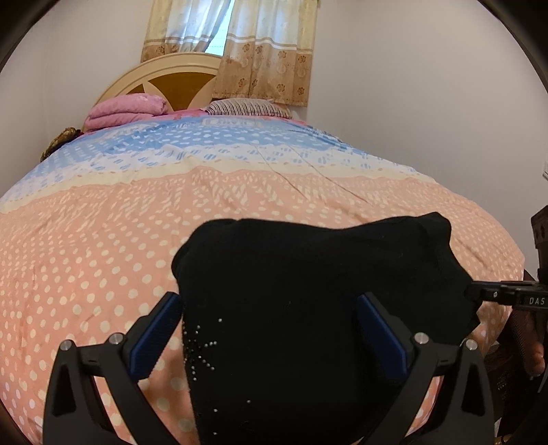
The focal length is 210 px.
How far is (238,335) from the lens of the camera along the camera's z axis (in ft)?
0.333

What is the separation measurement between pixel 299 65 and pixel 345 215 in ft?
6.261

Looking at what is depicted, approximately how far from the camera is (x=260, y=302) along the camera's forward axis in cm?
11.4

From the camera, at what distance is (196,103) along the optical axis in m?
1.430

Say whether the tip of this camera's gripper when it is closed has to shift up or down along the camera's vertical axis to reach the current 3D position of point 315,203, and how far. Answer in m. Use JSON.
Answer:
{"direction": "up", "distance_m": 0.080}

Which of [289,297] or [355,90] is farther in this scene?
[355,90]

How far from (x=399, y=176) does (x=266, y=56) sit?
1593mm

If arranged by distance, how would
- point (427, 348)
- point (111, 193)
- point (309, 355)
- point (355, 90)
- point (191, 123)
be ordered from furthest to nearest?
point (355, 90) → point (191, 123) → point (111, 193) → point (309, 355) → point (427, 348)

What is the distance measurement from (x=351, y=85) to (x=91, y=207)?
2094mm

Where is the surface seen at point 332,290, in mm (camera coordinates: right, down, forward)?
(40, 35, 123)

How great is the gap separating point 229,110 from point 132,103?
712mm

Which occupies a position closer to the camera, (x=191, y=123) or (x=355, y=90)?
(x=191, y=123)

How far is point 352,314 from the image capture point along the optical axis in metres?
0.111

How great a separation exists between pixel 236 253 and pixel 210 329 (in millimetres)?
49

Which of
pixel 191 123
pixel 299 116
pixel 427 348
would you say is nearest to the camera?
pixel 427 348

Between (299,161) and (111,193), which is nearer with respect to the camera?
(111,193)

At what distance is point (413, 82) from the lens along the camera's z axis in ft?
3.004

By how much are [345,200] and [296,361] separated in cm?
28.7

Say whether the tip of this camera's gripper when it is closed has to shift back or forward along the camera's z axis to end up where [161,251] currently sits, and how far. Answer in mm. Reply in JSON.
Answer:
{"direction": "forward", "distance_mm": 59}

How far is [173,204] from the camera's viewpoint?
0.269 metres

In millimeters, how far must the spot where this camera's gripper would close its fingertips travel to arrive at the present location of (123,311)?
120

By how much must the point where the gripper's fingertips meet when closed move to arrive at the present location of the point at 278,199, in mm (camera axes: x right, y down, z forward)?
(16, -84, 170)

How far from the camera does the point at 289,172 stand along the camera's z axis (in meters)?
0.427

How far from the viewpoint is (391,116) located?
3.979ft

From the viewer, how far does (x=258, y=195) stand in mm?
306

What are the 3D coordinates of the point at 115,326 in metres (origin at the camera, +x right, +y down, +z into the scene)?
(-0.119, 0.072, 0.121)

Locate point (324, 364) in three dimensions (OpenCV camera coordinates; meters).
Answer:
(0.030, 0.069, 0.093)
